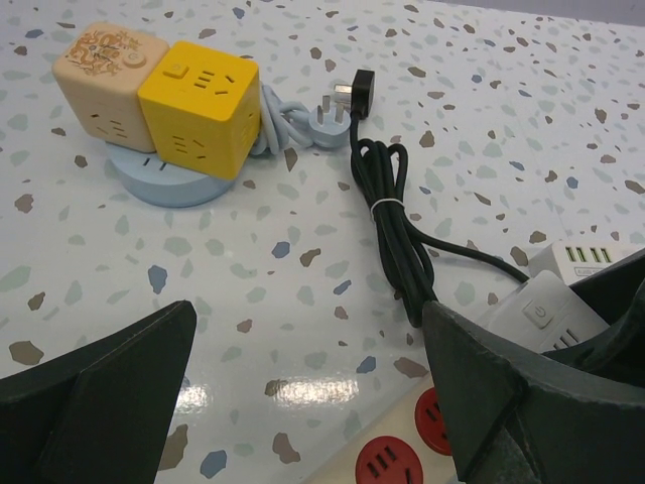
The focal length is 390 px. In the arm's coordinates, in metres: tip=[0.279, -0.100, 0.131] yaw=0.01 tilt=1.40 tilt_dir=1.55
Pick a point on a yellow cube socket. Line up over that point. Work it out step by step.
Yellow cube socket: at (200, 95)
Going straight down, the gripper lands at: (289, 382)
Offset right in the picture: about -0.067 m
Offset up in the picture: about 0.147 m
Picture right, in the arm's axes = (cos(yaw), sin(yaw)) = (cos(0.01), sin(0.01)) = (1.000, 0.010)
Picture up, in the arm's axes = (-sin(yaw), cos(yaw)) = (-0.010, 1.000)
Move = offset right * picture right + offset up * picture up = -0.067 * (1.000, 0.010) + 0.147 * (-0.010, 1.000) = (-0.068, 0.146) m
Target = tip + move = (0.279, -0.100) + (-0.068, 0.146) = (0.211, 0.046) m
Length of the move = sqrt((-0.068)^2 + 0.146^2) = 0.161 m
Lined up to begin with (within 0.02 m)? 0.161 >= 0.02, so no
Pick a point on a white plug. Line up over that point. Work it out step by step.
White plug: at (328, 125)
Going straight down, the gripper lands at: (289, 382)
Offset right in the picture: about 0.022 m
Offset up in the picture: about 0.205 m
Picture right, in the arm's axes = (cos(yaw), sin(yaw)) = (cos(0.01), sin(0.01)) = (1.000, 0.010)
Picture up, in the arm's axes = (-sin(yaw), cos(yaw)) = (-0.010, 1.000)
Move = offset right * picture right + offset up * picture up = 0.022 * (1.000, 0.010) + 0.205 * (-0.010, 1.000) = (0.020, 0.205) m
Target = tip + move = (0.279, -0.100) + (0.020, 0.205) = (0.299, 0.105) m
Length of the move = sqrt(0.020^2 + 0.205^2) = 0.206 m
Lined up to begin with (within 0.02 m)? 0.206 >= 0.02, so no
